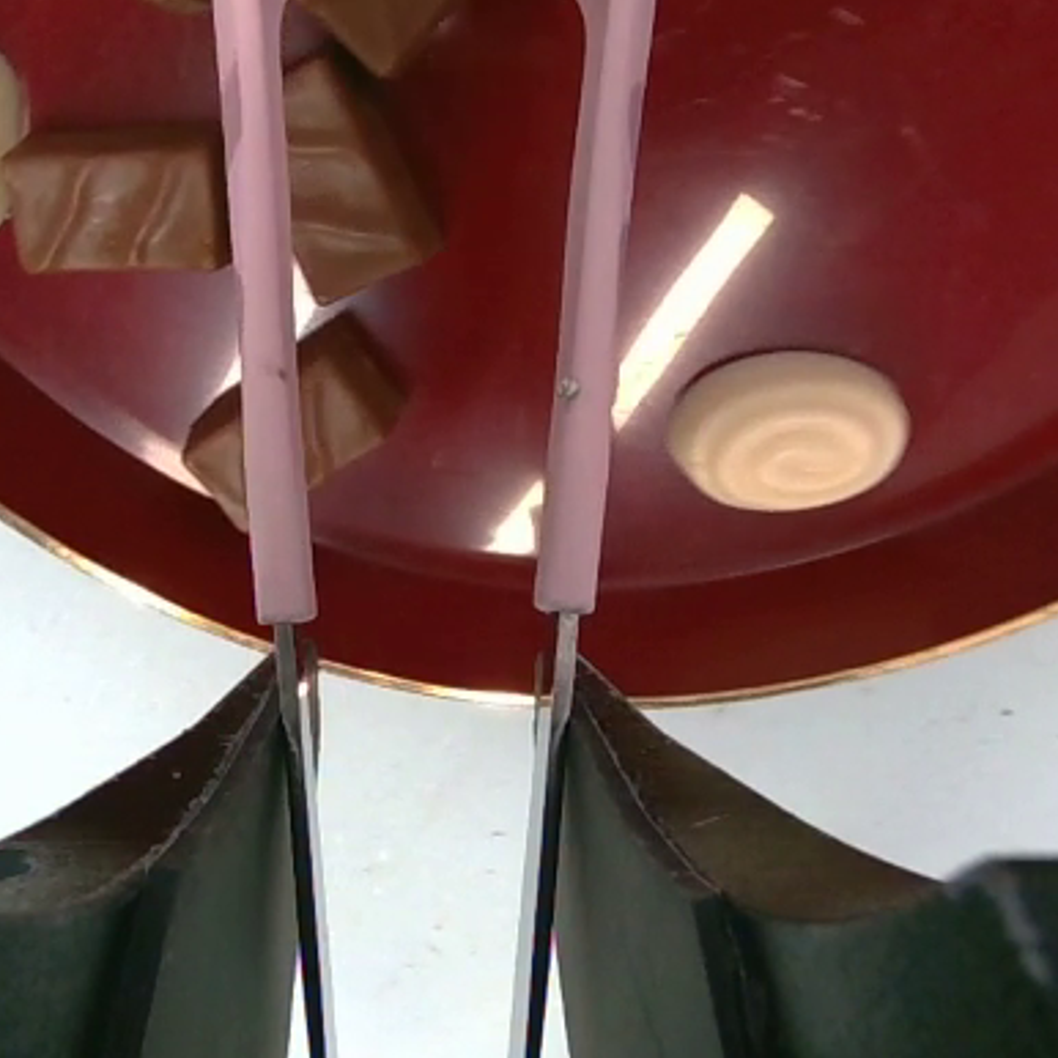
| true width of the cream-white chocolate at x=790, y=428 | 26 millimeters |
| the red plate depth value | 163 millimeters |
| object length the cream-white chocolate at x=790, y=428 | 39 millimeters |
